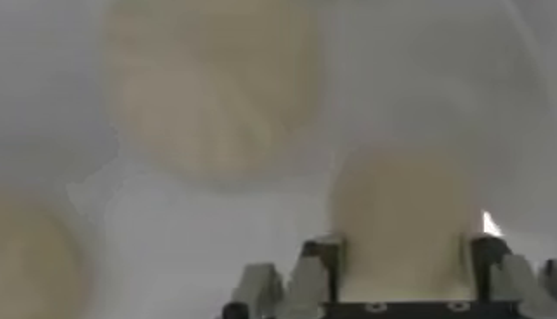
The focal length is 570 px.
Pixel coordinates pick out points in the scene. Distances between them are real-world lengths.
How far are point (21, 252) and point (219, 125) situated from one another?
0.085m

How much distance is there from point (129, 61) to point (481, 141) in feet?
0.474

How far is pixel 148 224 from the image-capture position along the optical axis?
233 millimetres

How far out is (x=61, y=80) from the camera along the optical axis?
22.4cm

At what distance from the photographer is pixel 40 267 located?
232 millimetres

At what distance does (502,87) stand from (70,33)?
0.564 feet

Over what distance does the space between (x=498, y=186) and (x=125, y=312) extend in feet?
0.523

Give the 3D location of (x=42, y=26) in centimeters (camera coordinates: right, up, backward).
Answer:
(-8.4, 4.9, -22.1)

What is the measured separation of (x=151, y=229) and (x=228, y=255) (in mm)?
31

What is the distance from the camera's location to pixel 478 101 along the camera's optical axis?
0.233 m

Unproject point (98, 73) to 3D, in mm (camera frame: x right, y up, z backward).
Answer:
(-65, 32, -224)

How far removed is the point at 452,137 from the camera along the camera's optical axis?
0.234m

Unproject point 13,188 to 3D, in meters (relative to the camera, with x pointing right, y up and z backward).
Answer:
(-0.095, -0.010, -0.228)

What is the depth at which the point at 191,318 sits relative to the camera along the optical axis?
23.9 cm

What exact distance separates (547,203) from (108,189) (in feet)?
0.599

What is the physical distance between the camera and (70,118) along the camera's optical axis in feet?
0.741

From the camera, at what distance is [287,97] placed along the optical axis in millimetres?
227

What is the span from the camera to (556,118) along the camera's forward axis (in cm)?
23.7
